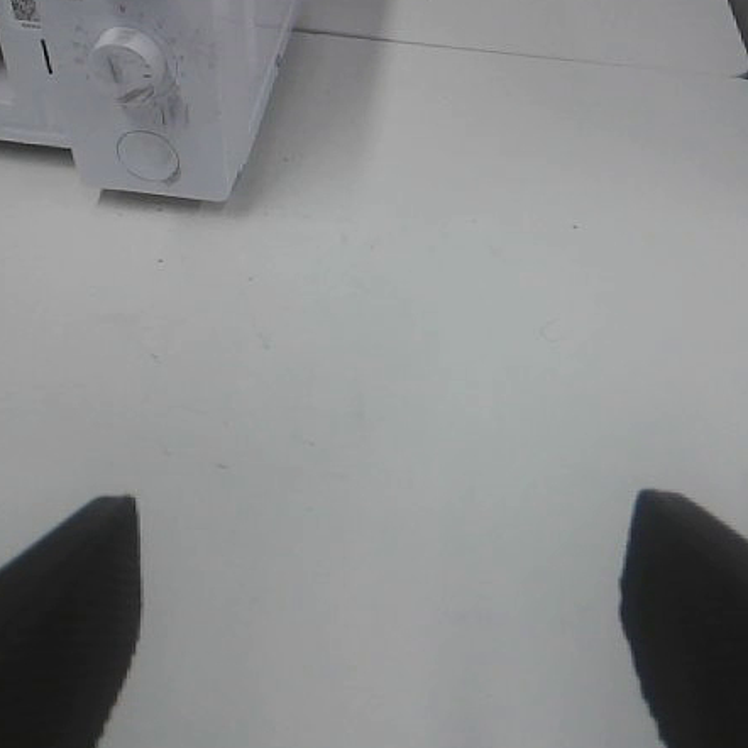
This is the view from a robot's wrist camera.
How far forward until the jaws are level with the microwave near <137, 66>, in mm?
About 361 millimetres.
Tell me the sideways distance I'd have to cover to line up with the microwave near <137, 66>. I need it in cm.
Close to 12.0 centimetres left.
